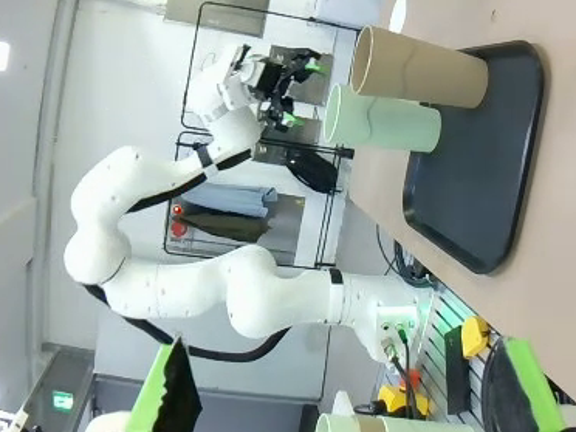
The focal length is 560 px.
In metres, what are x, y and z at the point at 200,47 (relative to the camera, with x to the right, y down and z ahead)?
(-0.697, -1.308, 4.225)

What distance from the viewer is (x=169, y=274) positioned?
1043 millimetres

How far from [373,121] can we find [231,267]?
44.6cm

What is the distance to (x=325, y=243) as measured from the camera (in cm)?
469.7

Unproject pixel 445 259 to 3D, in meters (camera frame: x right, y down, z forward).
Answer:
(0.203, 0.057, 0.709)

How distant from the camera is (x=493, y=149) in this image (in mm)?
610

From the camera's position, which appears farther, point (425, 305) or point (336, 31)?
point (336, 31)

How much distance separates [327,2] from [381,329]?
11.708ft

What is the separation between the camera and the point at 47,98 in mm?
3995

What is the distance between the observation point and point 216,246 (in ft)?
14.65

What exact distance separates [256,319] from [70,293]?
155.00 inches

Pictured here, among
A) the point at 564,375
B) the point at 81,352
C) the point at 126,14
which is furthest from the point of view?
the point at 81,352

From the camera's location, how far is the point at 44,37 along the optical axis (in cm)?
373.4

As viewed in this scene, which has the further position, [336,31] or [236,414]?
[236,414]

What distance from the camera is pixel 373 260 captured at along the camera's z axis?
3751mm

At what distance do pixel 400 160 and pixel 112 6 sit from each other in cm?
389.9

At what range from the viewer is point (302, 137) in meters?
4.43

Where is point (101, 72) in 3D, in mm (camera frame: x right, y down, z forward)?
(-1500, -1128, 4220)

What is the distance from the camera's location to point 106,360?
4563 mm

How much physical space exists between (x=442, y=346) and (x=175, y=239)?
3.63 metres

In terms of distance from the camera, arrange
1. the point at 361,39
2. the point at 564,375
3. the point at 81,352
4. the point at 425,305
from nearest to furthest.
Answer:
1. the point at 564,375
2. the point at 361,39
3. the point at 425,305
4. the point at 81,352

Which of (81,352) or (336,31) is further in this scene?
(81,352)

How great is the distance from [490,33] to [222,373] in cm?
451.2
